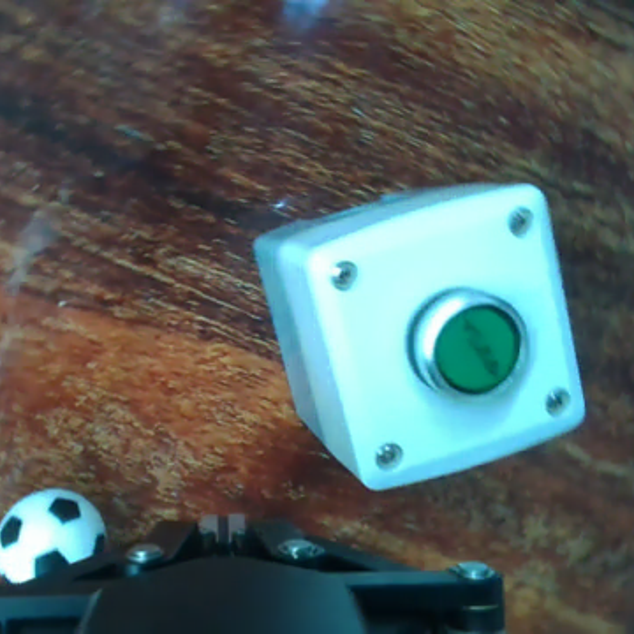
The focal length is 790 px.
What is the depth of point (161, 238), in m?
0.274
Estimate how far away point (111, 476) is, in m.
0.283
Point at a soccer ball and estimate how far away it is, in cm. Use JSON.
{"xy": [51, 527], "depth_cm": 25.1}
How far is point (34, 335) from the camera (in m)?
0.271
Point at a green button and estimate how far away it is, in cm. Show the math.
Pixel: (479, 337)
Endpoints: (478, 307), (478, 393)
Size in pixels = 393 - 307 = 86 px
Physical size ≈ 2.3 cm
Depth = focal length * physical size / size in pixels = 790 * 2.3 / 86 = 21.1 cm
